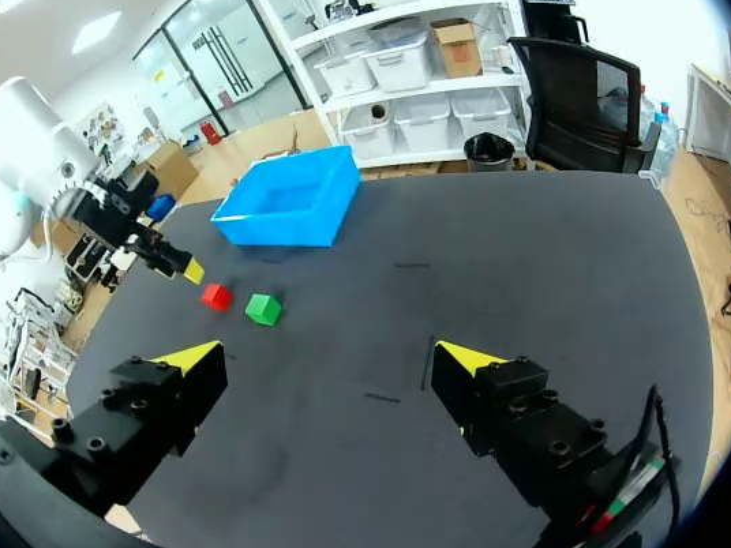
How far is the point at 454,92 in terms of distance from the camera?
131.2cm

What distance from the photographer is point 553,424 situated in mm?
55

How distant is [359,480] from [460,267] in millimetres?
249

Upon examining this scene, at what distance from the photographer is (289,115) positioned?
306.4cm

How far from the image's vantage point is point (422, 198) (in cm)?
41.5

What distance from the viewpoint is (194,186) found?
2658 mm

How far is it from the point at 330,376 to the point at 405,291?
12.7cm

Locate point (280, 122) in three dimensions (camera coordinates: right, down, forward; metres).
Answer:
(-0.982, -1.778, 2.942)

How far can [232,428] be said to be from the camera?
279mm

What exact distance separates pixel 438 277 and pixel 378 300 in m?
0.074

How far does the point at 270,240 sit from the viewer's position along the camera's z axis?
447 millimetres

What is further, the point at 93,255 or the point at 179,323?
the point at 93,255

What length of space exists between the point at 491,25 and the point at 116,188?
71.54 inches

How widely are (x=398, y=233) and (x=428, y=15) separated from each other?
153.2 cm

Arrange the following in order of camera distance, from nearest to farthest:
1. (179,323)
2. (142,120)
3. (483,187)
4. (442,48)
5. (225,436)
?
(225,436) → (483,187) → (179,323) → (442,48) → (142,120)

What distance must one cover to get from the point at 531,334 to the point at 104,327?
853mm

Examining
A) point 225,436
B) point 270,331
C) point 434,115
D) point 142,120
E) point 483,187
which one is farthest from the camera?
point 142,120

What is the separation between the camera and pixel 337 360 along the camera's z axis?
30.2 centimetres

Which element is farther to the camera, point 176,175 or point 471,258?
point 176,175

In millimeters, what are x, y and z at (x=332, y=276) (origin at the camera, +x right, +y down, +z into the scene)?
(-44, 3, 379)

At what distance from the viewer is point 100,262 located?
2.118m

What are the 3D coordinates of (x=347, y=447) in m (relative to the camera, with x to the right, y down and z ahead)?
(-0.014, 0.166, 0.239)

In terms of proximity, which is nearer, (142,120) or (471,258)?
(471,258)
